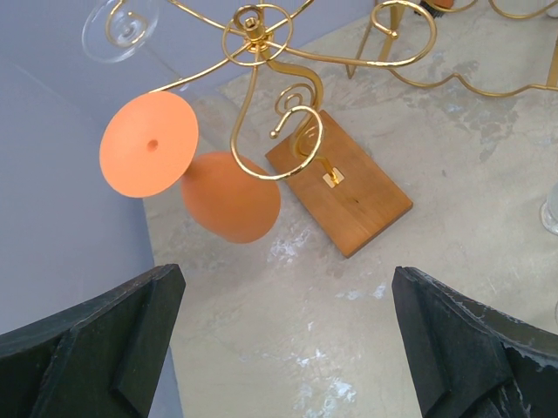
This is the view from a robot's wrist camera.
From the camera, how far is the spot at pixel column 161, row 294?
5.0 inches
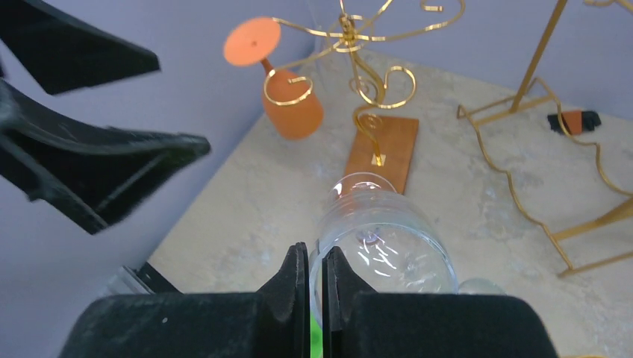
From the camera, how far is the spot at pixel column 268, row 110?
18.7 inches
